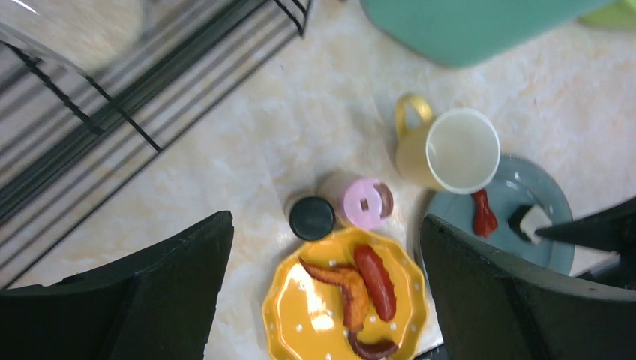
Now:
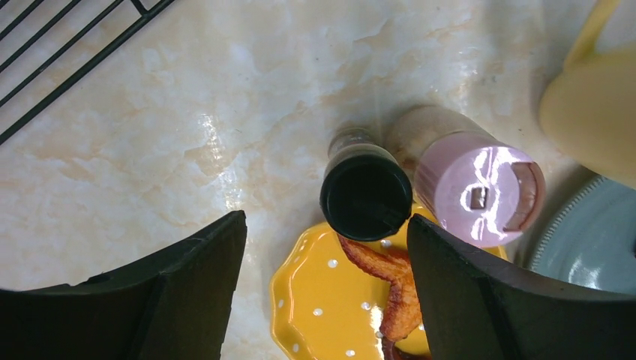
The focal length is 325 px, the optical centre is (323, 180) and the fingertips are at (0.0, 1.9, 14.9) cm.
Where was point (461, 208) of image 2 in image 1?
[358, 211]
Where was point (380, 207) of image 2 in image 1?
[320, 220]
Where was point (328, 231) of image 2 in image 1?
[294, 262]
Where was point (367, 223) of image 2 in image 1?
[316, 230]
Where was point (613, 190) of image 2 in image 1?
[449, 196]
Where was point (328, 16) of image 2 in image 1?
[268, 134]
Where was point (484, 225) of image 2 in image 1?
[371, 217]
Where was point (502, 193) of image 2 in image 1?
[373, 200]
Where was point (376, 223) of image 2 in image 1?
[320, 229]
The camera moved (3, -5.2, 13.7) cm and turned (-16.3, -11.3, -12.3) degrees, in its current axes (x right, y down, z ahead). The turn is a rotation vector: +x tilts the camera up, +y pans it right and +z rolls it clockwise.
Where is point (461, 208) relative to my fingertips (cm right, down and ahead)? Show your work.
In image 1: (358, 211)
Lens distortion: small
Corrected for the turn = (358, 211) rotated by (16.3, 11.3, 12.3) degrees = (428, 132)
Shift in y = 132 - 208 = -76 px
Pixels from centre = 132 - 180 = -48 px
Depth = (focal length * move down - pixels from centre * move ahead) / shift = (325 * (-5.2) - (-48) * 13.7) / (-76) = (-1690 - (-657.6)) / (-76) = -1032.4 / (-76) = 13.6 cm
Right of the camera = (x - centre x) * depth / focal length = (461 - 323) * 13.6 / 325 = 5.8 cm
Down from the camera = (y - centre y) * depth / focal length = (208 - 180) * 13.6 / 325 = 1.2 cm
From the fingertips = (right, down, depth) - fingertips = (5.8, 1.2, 13.6) - (0.0, 1.9, 14.9) = (5.8, -0.7, -1.3) cm
Between the fingers? no
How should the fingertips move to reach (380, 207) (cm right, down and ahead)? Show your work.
In image 1: (320, 220)
Lens distortion: small
Corrected for the turn = (320, 220) rotated by (16.3, 11.3, 12.3) degrees = (386, 133)
Shift in y = 133 - 207 = -74 px
Pixels from centre = 133 - 180 = -47 px
Depth = (focal length * move down - pixels from centre * move ahead) / shift = (325 * (-5.2) - (-47) * 13.7) / (-74) = (-1690 - (-643.9)) / (-74) = -1046.1 / (-74) = 14.1 cm
Right of the camera = (x - centre x) * depth / focal length = (380 - 323) * 14.1 / 325 = 2.5 cm
Down from the camera = (y - centre y) * depth / focal length = (207 - 180) * 14.1 / 325 = 1.2 cm
From the fingertips = (right, down, depth) - fingertips = (2.5, 1.2, 14.1) - (0.0, 1.9, 14.9) = (2.5, -0.7, -0.8) cm
Between the fingers? maybe
